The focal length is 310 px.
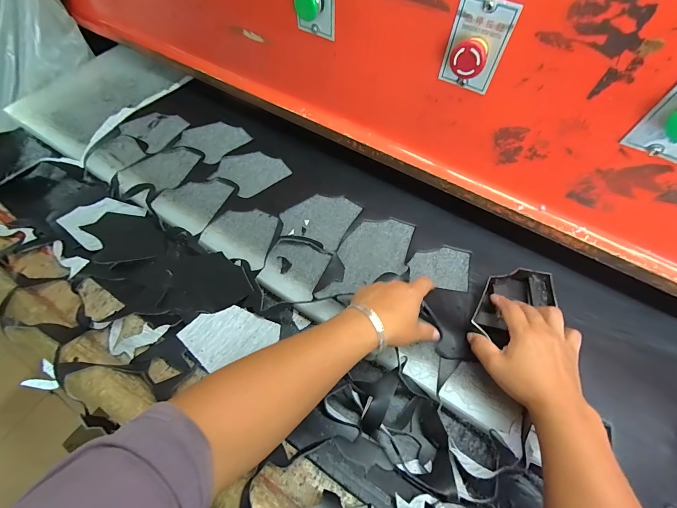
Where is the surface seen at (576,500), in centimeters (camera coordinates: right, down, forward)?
(21.0, 21.7, 27.7)

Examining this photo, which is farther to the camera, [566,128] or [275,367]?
[566,128]

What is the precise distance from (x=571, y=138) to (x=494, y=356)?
0.875 ft

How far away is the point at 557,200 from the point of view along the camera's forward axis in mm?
433

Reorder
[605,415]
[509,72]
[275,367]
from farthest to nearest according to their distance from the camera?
[605,415] → [509,72] → [275,367]

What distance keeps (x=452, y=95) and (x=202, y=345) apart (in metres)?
0.469

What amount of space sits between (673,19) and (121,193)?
2.345 ft

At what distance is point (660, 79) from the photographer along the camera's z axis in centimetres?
28.5

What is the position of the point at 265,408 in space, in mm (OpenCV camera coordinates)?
(-65, 138, 280)

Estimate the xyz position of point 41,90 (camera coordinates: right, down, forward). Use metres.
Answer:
(-0.630, -0.347, 0.667)

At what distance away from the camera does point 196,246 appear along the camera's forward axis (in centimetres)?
49.7

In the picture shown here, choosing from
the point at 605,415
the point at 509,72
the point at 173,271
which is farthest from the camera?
the point at 173,271

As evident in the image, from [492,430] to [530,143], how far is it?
35.4 cm

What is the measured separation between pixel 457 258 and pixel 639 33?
305 mm

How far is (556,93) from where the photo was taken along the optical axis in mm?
337

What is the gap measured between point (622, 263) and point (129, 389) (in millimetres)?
657

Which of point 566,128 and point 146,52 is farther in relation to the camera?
point 146,52

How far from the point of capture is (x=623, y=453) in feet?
1.181

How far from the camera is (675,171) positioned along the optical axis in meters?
0.332

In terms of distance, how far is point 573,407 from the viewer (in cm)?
31.6

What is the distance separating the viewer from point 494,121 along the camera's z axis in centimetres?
39.7

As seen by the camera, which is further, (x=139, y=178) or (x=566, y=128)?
(x=139, y=178)

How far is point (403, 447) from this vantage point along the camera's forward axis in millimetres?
396
